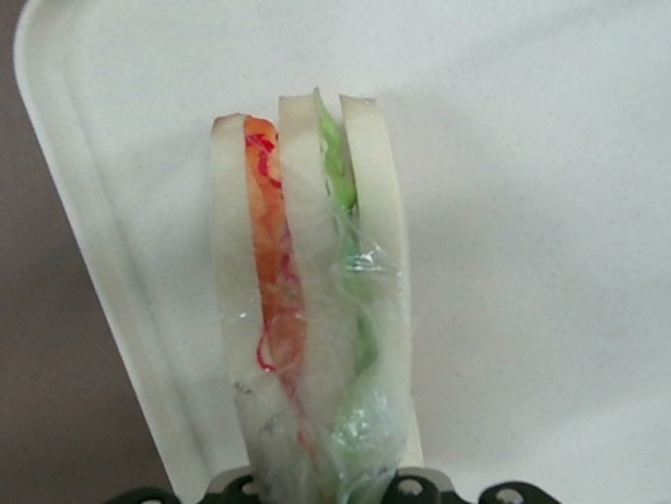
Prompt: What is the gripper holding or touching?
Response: It appears to be holding a wrapped sandwich with orange and green fillings.

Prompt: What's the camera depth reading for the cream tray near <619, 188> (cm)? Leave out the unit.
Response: 20

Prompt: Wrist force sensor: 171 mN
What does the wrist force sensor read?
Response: 171 mN

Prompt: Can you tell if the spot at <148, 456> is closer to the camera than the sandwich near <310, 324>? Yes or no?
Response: No

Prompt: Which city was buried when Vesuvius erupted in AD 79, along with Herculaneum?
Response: Pompeii

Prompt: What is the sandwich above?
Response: The sandwich is above a white tray.

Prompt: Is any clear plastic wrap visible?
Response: Yes, there is.

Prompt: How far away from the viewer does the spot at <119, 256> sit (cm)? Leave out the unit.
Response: 22

